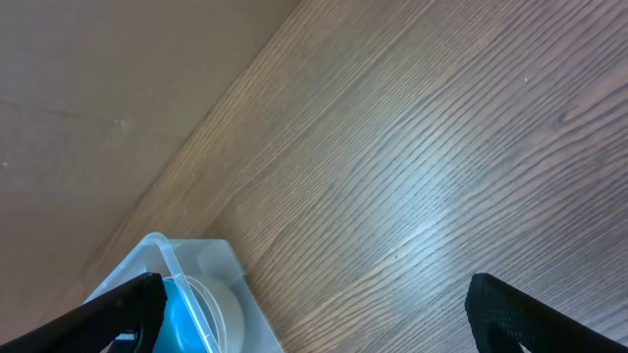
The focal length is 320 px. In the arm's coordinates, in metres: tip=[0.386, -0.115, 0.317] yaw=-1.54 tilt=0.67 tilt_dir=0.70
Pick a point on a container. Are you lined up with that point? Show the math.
Container: pixel (194, 263)
Going straight down, the gripper lands at: (429, 223)
Gap right in the image ≈ -0.329 m
Gap up in the image ≈ -0.069 m
Image right, in the arm's axes = (cos(yaw), sin(yaw)) = (cos(-1.54), sin(-1.54)) = (0.031, -1.000)
Image up, in the arm's axes = (-sin(yaw), cos(yaw)) = (1.000, 0.031)
Move = gap right * image right + gap up * image up = -0.329 * (0.031, -1.000) + (-0.069) * (1.000, 0.031) = (-0.079, 0.327) m
New position = tip + move = (0.386, -0.115) + (-0.079, 0.327) = (0.307, 0.212) m
Distance to move = sqrt((-0.079)^2 + 0.327^2) = 0.336 m
Lined up (within 0.02 m)? 0.336 >= 0.02, so no
